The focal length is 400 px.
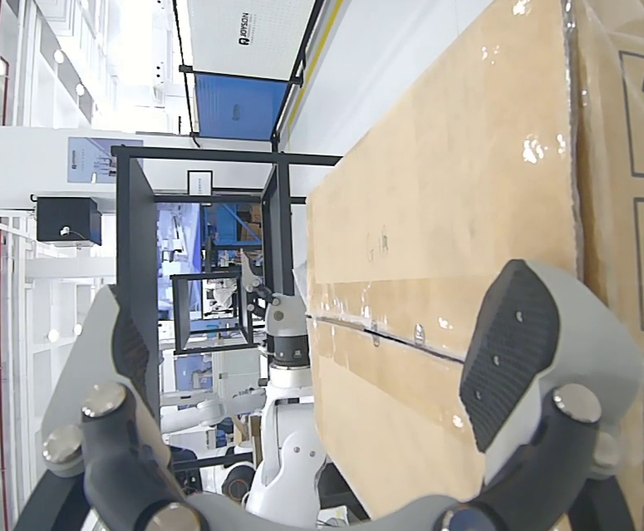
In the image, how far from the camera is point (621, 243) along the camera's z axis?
0.093 metres

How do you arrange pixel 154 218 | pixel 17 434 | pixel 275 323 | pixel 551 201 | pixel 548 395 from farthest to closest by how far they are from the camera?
pixel 17 434 → pixel 154 218 → pixel 275 323 → pixel 551 201 → pixel 548 395

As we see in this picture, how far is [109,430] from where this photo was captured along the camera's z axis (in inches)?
2.95

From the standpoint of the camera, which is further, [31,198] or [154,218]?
[31,198]

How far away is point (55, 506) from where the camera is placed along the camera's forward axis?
0.072m

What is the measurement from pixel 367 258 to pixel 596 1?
0.163 metres

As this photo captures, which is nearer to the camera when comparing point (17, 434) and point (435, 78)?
point (435, 78)

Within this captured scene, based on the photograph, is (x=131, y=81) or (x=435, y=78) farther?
(x=131, y=81)

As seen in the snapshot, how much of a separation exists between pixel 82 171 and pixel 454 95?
3817 millimetres

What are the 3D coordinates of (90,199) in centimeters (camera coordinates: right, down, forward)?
(-198.2, -54.9, 342.0)

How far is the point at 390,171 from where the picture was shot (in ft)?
0.647

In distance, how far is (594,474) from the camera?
2.81 inches

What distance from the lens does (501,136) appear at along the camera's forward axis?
12.0cm

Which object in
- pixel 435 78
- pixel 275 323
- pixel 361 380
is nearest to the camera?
pixel 435 78

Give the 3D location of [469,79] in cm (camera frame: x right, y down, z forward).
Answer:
(5.1, -6.4, 13.2)

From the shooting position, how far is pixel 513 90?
0.370 ft

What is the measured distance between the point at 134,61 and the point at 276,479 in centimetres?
576.8

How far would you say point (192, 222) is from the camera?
120.48 inches

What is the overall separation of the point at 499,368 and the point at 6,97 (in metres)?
5.594

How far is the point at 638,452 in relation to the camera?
0.094m

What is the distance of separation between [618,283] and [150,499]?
107 millimetres

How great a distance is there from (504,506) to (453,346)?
0.092m

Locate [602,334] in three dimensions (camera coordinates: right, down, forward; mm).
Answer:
(56, 14, 78)
